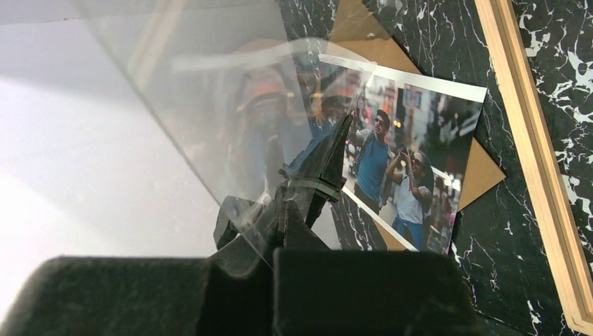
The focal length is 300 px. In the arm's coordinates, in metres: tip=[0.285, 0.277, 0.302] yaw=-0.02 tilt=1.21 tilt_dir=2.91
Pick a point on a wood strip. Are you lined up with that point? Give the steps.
Wood strip: pixel (571, 274)
Spot straight below the gripper: right of the image
Gap right in the image ≈ 0.049 m, ignoring height (the point only appears left of the landing spot because of the viewpoint)
Gap up in the image ≈ -0.147 m
Image right, in the arm's axes = (cos(yaw), sin(yaw)) = (cos(-0.02), sin(-0.02)) = (1.000, -0.020)
Image up, in the arm's axes = (-sin(yaw), cos(yaw)) = (0.020, 1.000)
Move = gap right × image right + gap up × image up = 0.049 × (1.000, -0.020) + (-0.147) × (0.020, 1.000) = (0.046, -0.148) m
Goal = tip + move = (0.285, 0.277) + (0.046, -0.148) = (0.331, 0.129) m
Distance to move = √(0.046² + (-0.148)²) = 0.155 m
Lined up (within 0.02 m)? 0.155 ≥ 0.02, so no
